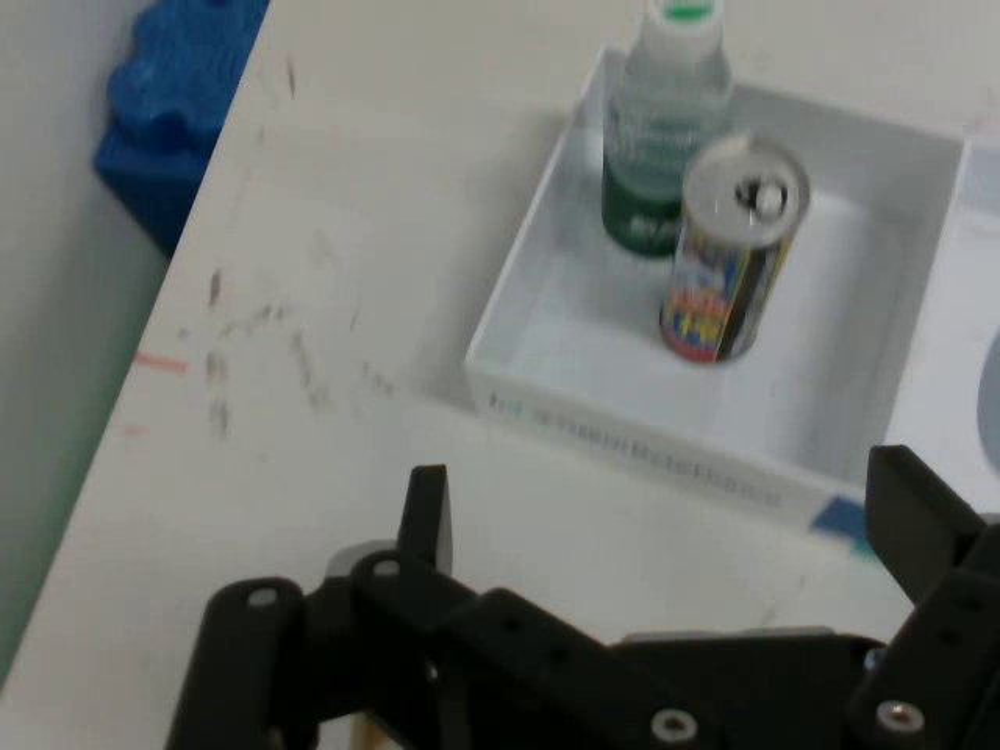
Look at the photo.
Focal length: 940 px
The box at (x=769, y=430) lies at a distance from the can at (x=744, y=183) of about 141 millimetres.
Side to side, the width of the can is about 45 millimetres.
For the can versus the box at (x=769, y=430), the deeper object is the box.
